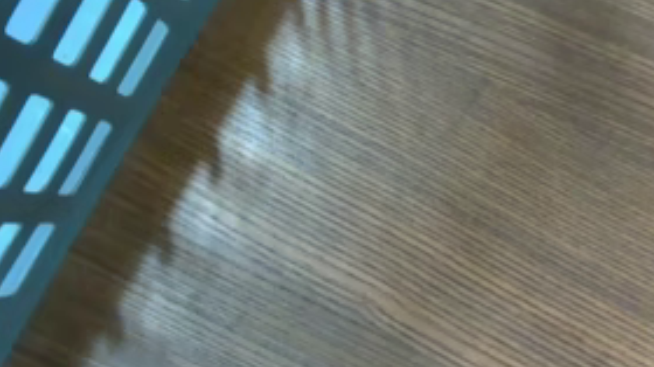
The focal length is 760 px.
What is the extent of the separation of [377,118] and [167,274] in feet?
0.324

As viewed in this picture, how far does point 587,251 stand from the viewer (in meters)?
0.271

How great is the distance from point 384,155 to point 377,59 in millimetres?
38

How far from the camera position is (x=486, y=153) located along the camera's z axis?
0.283 m

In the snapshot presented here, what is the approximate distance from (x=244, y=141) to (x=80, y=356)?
3.96 inches

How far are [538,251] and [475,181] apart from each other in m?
0.035

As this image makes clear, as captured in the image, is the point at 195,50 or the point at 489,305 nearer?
the point at 489,305

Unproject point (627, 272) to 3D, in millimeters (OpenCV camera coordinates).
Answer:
(111, 33, 268)

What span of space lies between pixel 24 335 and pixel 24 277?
53 mm

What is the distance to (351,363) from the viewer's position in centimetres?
28.3

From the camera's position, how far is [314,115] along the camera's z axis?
29.7 cm

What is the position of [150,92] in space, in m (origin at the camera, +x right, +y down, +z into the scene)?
(-0.061, -0.032, 0.286)

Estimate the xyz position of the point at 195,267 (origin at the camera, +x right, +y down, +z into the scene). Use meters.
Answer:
(-0.048, 0.032, 0.298)

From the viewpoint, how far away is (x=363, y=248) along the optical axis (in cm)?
28.7

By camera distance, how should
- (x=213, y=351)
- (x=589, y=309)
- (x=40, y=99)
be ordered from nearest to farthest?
(x=40, y=99) < (x=589, y=309) < (x=213, y=351)

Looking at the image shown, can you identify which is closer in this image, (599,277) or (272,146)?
(599,277)

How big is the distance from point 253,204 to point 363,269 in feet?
0.160

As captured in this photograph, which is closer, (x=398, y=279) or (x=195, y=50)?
(x=398, y=279)

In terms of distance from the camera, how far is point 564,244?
0.897ft

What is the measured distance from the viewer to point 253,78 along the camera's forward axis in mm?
303

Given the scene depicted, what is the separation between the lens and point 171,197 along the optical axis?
30.3cm

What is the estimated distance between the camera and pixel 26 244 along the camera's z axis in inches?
9.83

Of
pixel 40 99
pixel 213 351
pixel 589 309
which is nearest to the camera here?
pixel 40 99
